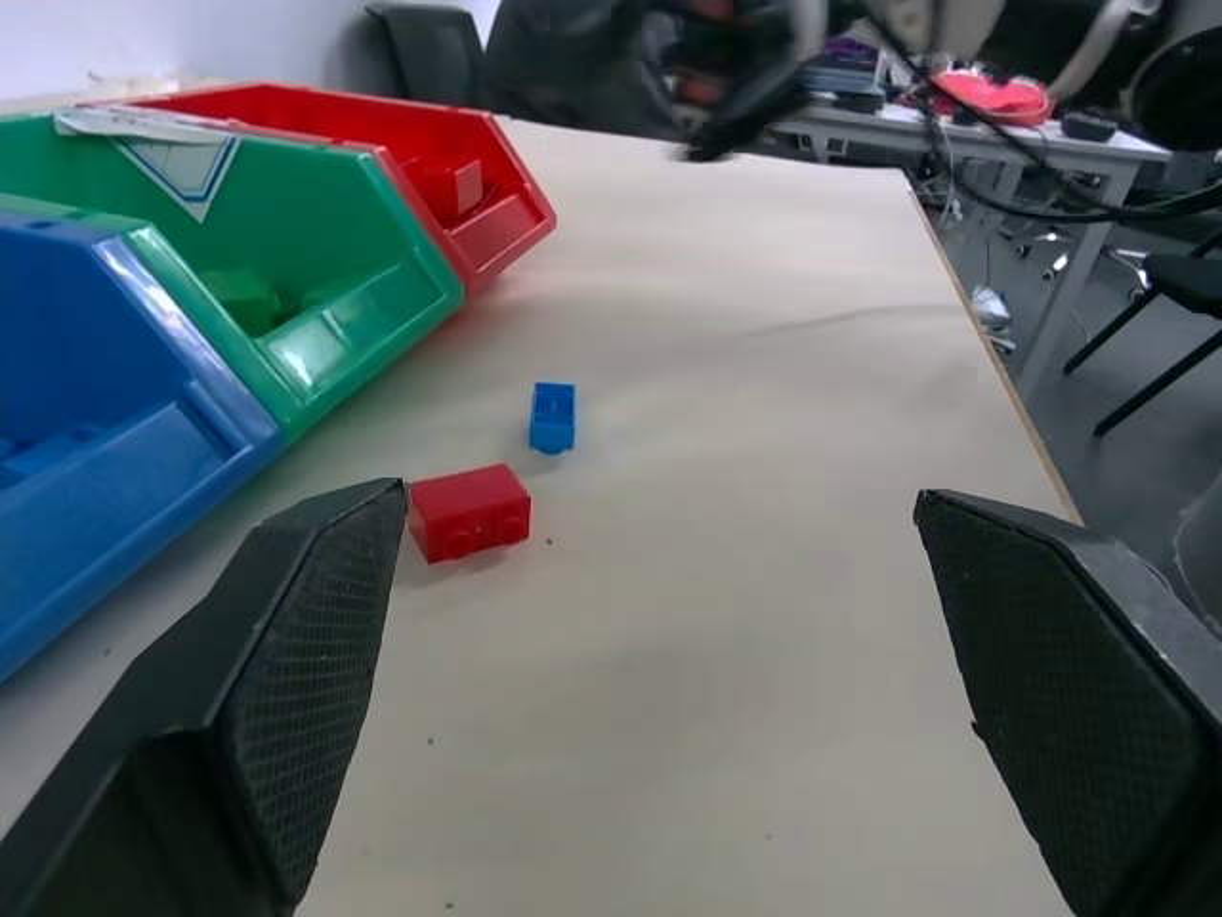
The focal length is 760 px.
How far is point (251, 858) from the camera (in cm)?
6.1
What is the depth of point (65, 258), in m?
0.197
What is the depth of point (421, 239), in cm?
29.4
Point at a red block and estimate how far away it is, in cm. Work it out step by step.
Location: (464, 514)
Endpoints: (460, 472), (477, 551)
Apparent size = √((477 - 460)² + (551 - 472)²) = 81 px
Actual size ≈ 2.4 cm
Distance from the camera = focal length · actual size / apparent size = 760 · 2.4 / 81 = 22.5 cm
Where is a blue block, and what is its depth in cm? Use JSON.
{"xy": [554, 415], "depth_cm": 26.4}
